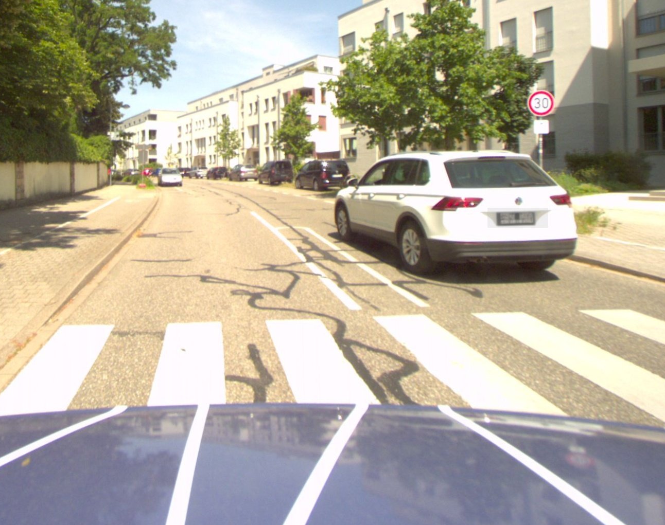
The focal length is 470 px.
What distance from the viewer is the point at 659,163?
86.4ft

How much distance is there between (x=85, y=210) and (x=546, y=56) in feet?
82.7

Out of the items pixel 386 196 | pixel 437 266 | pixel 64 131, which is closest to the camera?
pixel 437 266

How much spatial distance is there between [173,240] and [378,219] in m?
4.66

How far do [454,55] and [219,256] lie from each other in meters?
9.52

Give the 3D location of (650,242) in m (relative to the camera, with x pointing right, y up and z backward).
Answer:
(5.36, 0.51, -10.27)

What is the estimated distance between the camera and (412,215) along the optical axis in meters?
6.58

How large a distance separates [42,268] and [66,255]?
941mm

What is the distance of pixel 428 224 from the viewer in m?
6.14

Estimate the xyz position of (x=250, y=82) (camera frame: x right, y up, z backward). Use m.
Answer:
(-10.93, 24.25, -60.42)

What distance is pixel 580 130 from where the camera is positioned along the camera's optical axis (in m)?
27.0

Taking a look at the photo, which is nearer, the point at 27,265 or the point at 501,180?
the point at 501,180

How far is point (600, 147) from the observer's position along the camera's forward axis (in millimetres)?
26910

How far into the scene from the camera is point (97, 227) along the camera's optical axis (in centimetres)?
1065

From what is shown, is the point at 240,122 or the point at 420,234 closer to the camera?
the point at 420,234

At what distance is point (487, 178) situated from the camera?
5.79 m

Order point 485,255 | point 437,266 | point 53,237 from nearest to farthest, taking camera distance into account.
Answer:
1. point 485,255
2. point 437,266
3. point 53,237

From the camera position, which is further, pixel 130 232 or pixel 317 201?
pixel 317 201

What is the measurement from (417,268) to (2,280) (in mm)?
5560

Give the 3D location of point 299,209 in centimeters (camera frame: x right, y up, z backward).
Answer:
(-123, 180, -1636)

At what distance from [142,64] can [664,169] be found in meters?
28.1

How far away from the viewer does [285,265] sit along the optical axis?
781cm

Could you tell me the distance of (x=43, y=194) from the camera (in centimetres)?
1504
